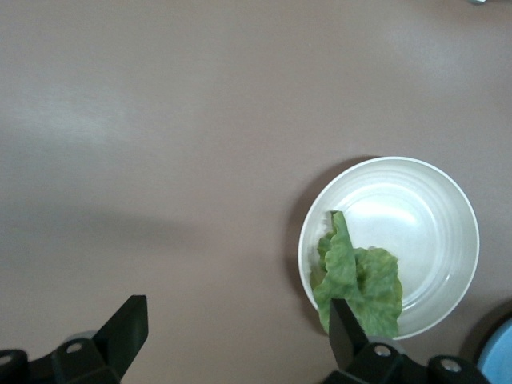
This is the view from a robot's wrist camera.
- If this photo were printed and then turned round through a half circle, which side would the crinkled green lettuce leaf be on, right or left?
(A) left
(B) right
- A
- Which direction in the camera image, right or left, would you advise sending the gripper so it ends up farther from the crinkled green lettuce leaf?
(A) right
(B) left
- B
